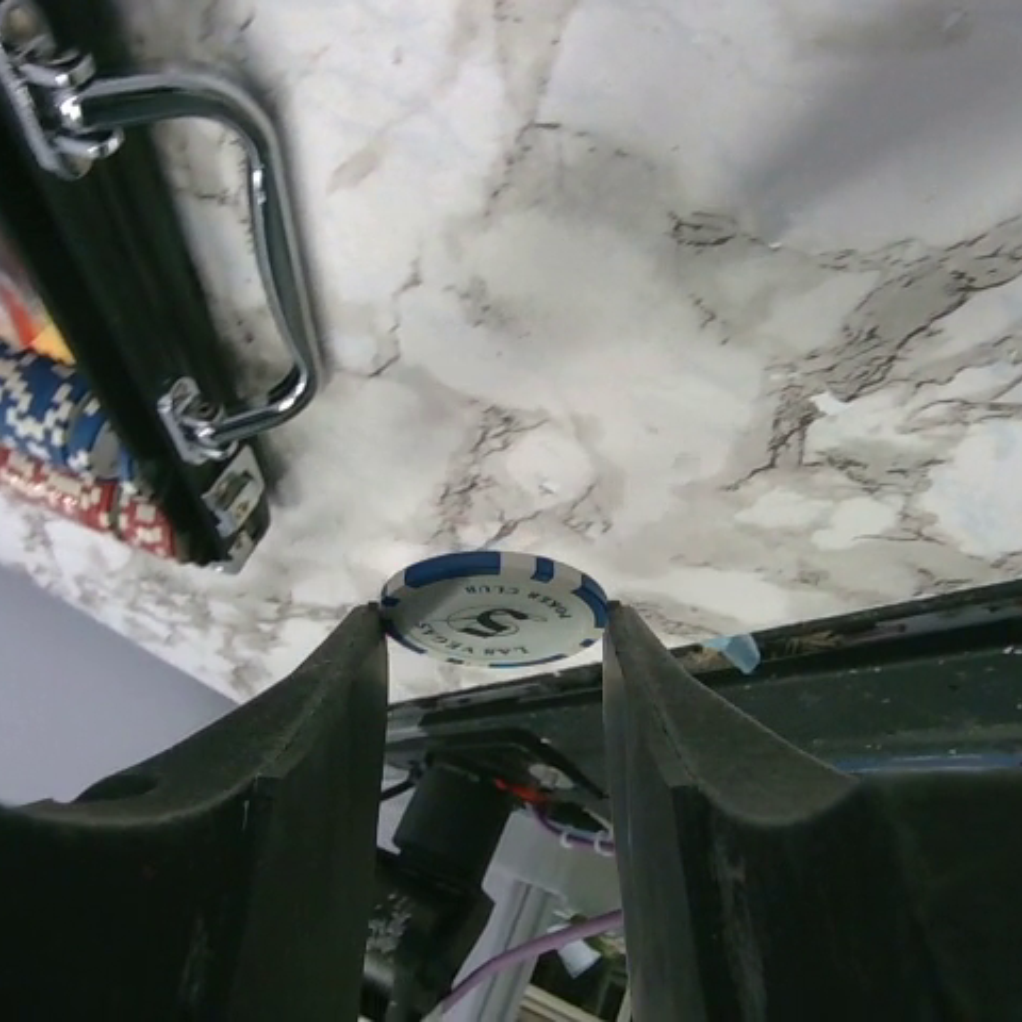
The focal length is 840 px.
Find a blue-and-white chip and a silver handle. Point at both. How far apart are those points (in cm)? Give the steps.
Blue-and-white chip: at (484, 607), depth ≈ 14.0 cm
Silver handle: at (73, 111), depth ≈ 15.9 cm
Difference in the image plane ≈ 12.3 cm
Depth difference = 15.9 - 14.0 = 1.9 cm
Distance = √(difference in the image plane² + depth difference²) = √(12.3² + 1.9²) = 12.4 cm
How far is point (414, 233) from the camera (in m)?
0.19
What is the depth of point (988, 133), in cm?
13.0
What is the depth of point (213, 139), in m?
0.19
